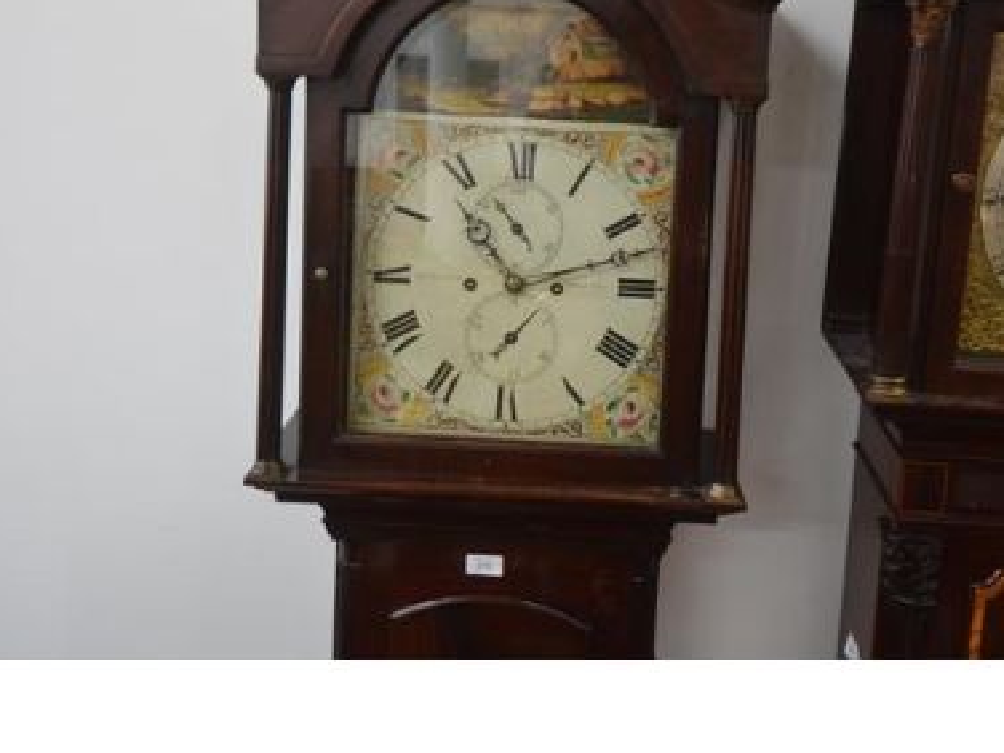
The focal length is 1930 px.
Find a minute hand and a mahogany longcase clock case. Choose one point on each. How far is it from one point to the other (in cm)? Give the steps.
Minute hand: pixel (588, 265), depth ≈ 206.7 cm
Mahogany longcase clock case: pixel (506, 244), depth ≈ 206.5 cm
Gap across the image ≈ 9.1 cm
Depth gap = 206.7 − 206.5 = 0.2 cm
Total distance = √(gap across the image² + depth gap²) = √(9.1² + 0.2²) = 9.1 cm
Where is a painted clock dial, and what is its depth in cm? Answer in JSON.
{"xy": [514, 238], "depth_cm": 206.4}
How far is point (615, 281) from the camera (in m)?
2.068
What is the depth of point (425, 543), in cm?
216.0
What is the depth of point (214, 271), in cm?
237.7
